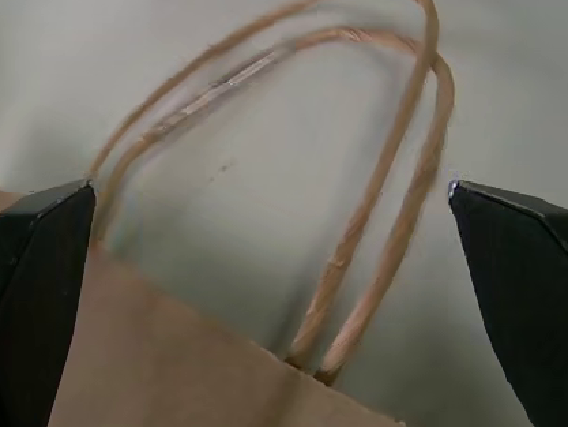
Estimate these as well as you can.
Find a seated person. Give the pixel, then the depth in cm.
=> Not in frame
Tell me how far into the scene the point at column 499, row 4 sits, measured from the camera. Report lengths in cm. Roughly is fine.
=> 13
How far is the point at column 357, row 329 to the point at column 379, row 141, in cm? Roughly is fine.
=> 4
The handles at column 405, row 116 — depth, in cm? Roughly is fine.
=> 13
